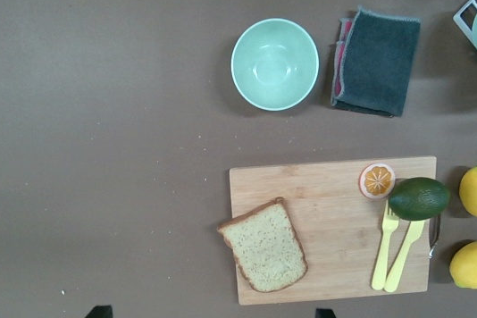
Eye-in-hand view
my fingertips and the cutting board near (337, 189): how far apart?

My estimate: 43 centimetres.

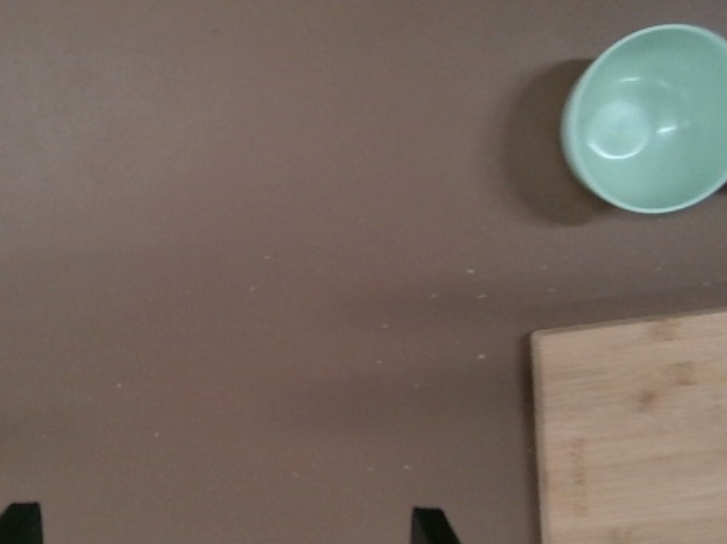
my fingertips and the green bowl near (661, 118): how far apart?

My estimate: 44 centimetres.

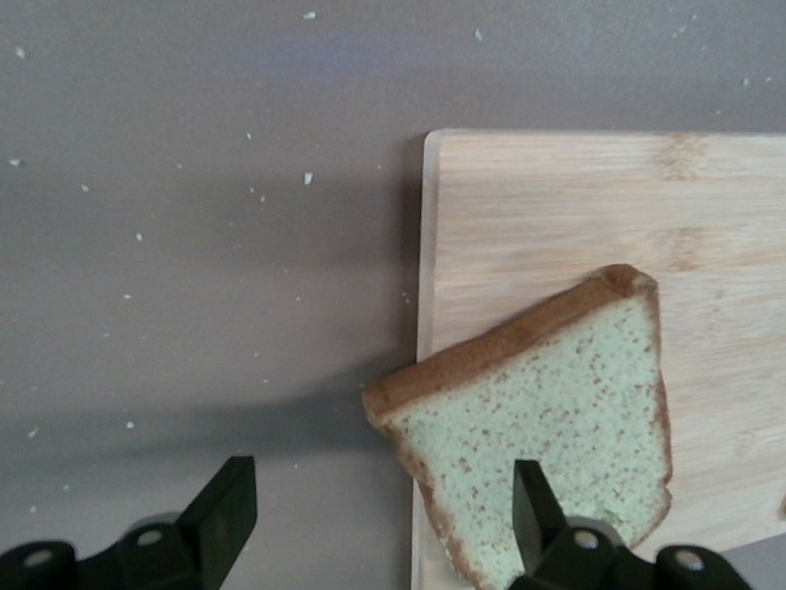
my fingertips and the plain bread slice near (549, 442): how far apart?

My estimate: 7 centimetres.

